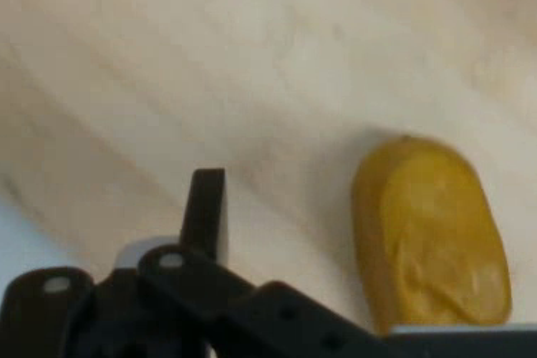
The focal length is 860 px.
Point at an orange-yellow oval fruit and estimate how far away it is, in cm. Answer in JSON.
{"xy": [431, 255], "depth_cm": 31.9}
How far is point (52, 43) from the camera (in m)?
0.363
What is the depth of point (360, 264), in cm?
34.7
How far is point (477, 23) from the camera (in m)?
0.376
